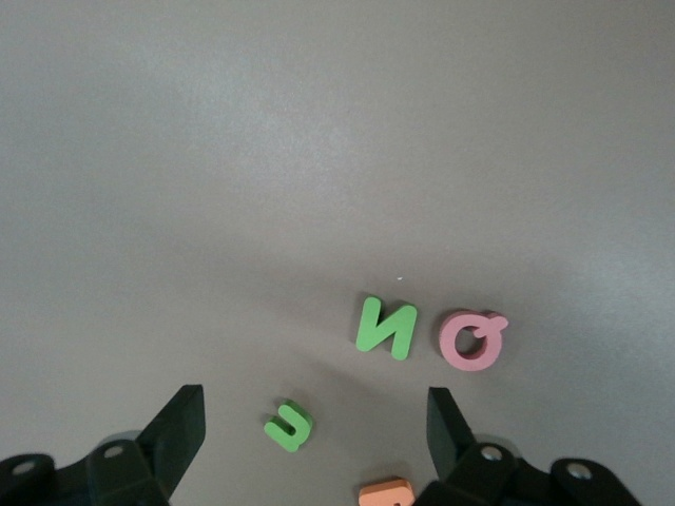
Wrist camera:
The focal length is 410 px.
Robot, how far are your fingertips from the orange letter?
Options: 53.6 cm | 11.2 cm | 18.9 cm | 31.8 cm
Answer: 11.2 cm
